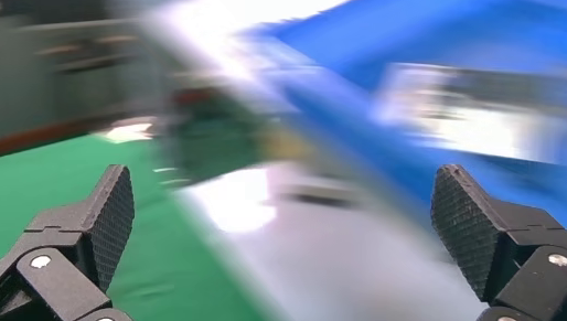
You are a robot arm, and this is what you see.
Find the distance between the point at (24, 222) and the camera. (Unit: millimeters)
605

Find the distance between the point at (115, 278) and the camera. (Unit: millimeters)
541

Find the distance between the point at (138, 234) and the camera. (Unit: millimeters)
603

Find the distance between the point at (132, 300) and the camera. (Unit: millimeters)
518

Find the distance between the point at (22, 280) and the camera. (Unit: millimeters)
96

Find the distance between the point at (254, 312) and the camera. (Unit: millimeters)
517

